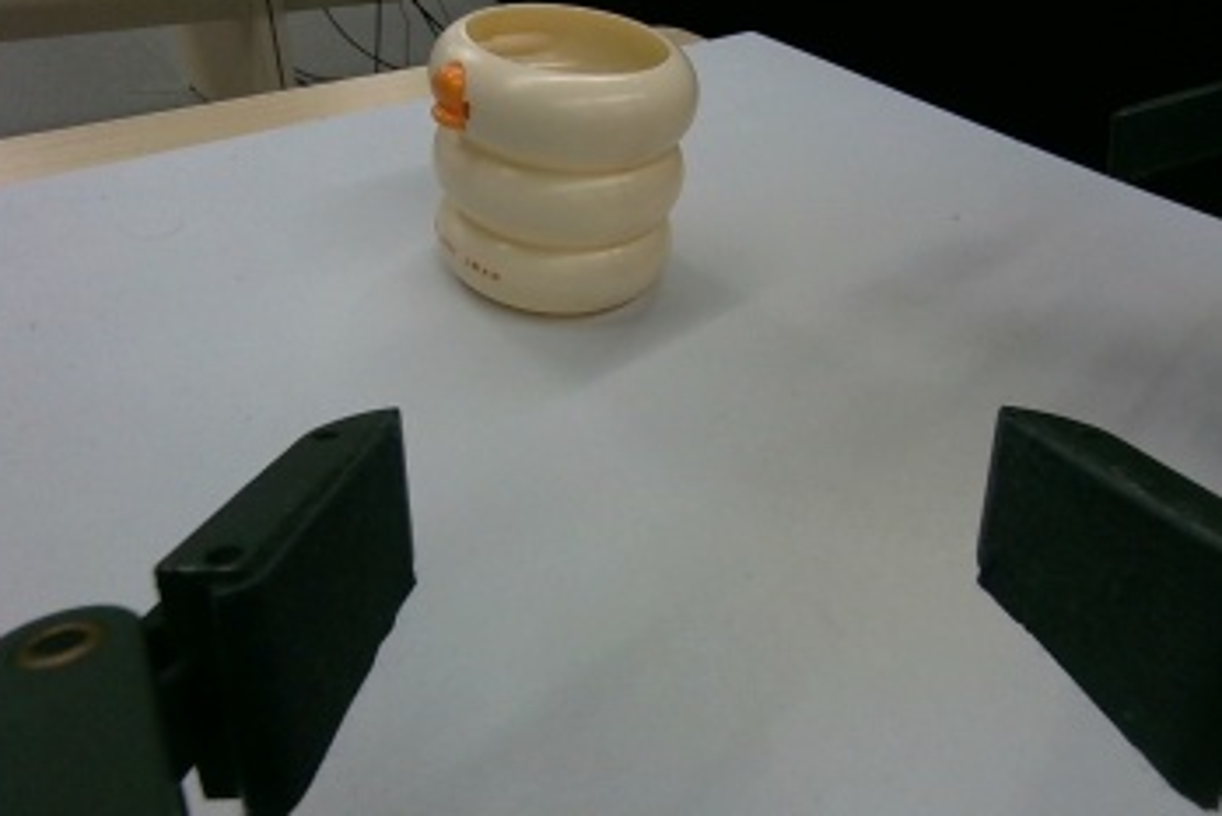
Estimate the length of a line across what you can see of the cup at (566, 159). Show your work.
Real size ≈ 9.6 cm
Edge pixels: (435, 159), (681, 159)
Size in the image = 681 - 435 = 246 px
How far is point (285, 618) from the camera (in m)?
0.066
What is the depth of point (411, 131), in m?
0.440
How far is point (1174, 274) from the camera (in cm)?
42.3
